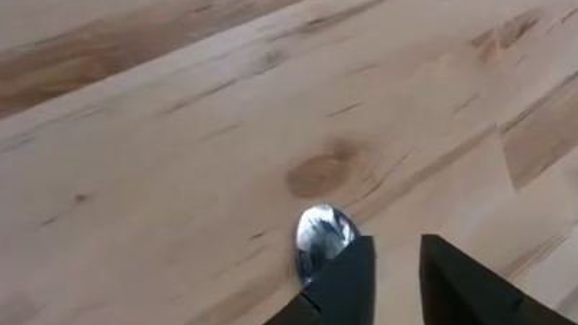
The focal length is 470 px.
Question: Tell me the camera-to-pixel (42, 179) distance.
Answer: 0.150 m

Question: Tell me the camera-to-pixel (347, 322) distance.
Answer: 0.064 m

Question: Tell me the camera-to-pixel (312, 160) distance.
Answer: 0.186 m

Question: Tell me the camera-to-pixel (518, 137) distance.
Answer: 0.234 m

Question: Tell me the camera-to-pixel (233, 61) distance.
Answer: 0.170 m

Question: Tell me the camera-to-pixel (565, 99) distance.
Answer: 0.246 m

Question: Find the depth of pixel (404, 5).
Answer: 0.196 m

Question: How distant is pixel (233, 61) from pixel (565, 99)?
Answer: 0.192 m

